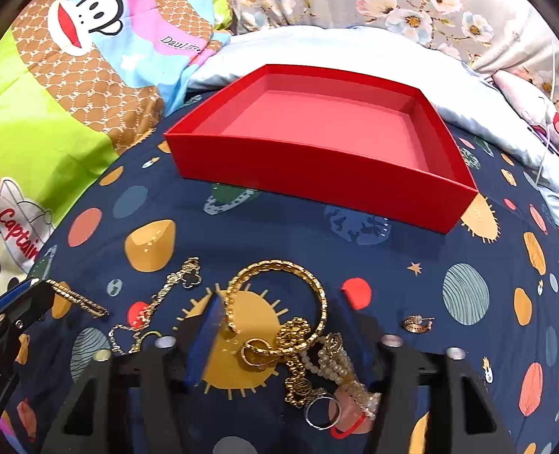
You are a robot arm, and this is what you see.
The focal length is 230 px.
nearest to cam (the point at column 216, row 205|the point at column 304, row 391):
The point at column 304, row 391
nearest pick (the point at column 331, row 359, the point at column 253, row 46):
The point at column 331, row 359
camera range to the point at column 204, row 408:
9.2 cm
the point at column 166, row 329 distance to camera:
12.0 cm
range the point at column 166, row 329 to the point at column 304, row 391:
8.9 cm
